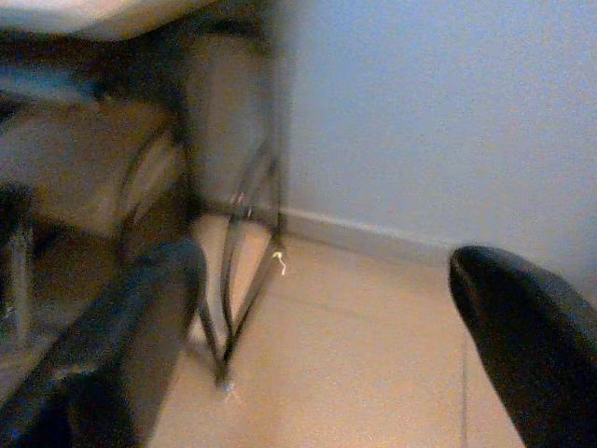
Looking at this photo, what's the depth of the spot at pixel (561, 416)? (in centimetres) 6.4 centimetres
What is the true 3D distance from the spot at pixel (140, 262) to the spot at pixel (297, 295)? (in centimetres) 78.8 centimetres
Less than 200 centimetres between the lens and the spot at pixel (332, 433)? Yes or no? Yes
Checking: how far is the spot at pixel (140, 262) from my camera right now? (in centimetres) 8.1 centimetres
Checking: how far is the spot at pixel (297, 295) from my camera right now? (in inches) 33.5 inches
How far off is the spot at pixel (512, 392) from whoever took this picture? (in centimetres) 7.7 centimetres
